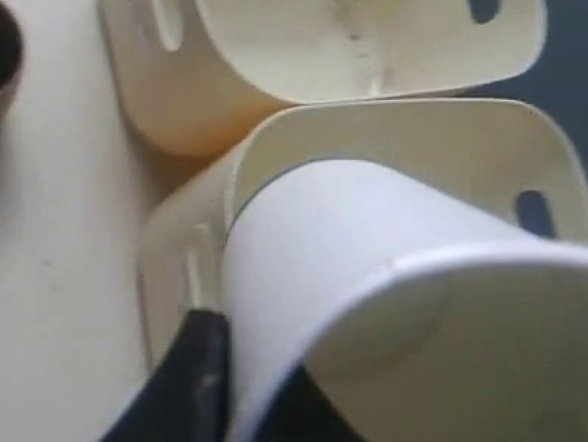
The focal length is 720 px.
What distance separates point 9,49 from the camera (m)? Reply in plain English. In camera coordinates, point 9,49 has a depth of 0.355 m.
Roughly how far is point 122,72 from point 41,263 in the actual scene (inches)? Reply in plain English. Straight-line distance, point 122,72 to point 41,263: 5.0 in.
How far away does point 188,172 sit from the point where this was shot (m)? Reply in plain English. In this image, the depth of point 188,172 is roughly 0.465 m.
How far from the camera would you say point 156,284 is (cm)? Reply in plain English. The distance from the camera to point 156,284 is 40.9 cm.
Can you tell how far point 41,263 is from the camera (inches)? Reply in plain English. The range from the camera to point 41,263 is 16.0 in.
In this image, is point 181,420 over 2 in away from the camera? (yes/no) Yes
